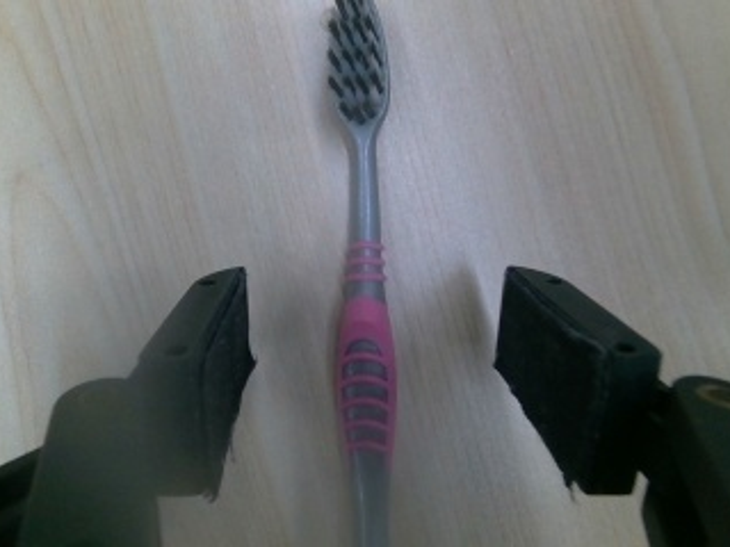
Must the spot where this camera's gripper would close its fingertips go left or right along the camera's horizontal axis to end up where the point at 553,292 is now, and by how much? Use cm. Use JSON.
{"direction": "right", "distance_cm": 3.0}

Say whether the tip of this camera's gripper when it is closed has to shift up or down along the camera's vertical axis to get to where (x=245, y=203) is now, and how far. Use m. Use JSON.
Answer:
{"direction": "up", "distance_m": 0.023}

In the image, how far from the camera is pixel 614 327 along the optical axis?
0.074m

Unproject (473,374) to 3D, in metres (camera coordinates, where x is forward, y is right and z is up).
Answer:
(0.122, 0.026, -0.025)

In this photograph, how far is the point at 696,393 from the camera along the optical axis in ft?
0.216

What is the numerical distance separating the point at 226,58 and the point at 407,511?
0.387 ft

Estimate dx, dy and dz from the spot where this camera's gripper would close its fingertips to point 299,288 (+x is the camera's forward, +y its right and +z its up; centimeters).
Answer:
(0.5, -1.6, 0.3)

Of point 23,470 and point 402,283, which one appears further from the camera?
point 402,283

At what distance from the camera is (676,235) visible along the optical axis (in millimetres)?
128

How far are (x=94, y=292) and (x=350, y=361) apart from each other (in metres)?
0.062

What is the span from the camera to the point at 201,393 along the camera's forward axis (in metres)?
0.066

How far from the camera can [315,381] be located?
0.118 m

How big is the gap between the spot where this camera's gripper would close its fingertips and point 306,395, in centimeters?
2.8

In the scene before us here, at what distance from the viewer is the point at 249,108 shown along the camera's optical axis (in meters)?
0.117

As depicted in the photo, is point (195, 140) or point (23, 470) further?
point (195, 140)

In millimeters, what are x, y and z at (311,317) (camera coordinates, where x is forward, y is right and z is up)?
(118, -13, -11)

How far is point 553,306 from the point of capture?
0.264ft

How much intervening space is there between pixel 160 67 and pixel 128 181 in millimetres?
29

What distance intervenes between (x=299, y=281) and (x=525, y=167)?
6.2 cm

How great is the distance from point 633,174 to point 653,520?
8.8 centimetres

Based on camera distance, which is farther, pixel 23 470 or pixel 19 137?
pixel 19 137

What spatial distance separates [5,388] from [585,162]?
0.149 meters

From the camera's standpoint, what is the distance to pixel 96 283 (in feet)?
0.368

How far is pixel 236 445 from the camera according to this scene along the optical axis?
0.116 meters

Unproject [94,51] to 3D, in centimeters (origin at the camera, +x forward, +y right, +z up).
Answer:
(11.3, -6.4, 5.3)
